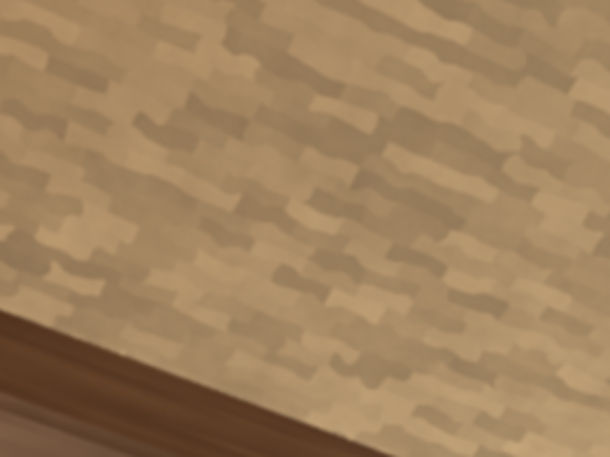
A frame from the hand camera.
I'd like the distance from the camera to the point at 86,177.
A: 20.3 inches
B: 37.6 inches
B
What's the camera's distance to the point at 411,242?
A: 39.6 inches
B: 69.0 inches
A
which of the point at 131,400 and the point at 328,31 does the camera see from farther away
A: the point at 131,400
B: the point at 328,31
B
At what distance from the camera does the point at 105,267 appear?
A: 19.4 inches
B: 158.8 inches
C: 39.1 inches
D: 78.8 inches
C
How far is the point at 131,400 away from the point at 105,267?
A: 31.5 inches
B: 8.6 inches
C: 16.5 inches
A
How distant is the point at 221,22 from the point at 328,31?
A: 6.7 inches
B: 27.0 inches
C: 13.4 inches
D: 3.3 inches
D
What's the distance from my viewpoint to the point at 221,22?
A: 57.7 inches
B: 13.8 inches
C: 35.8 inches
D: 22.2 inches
C
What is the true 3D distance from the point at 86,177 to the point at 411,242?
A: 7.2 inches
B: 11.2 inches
B
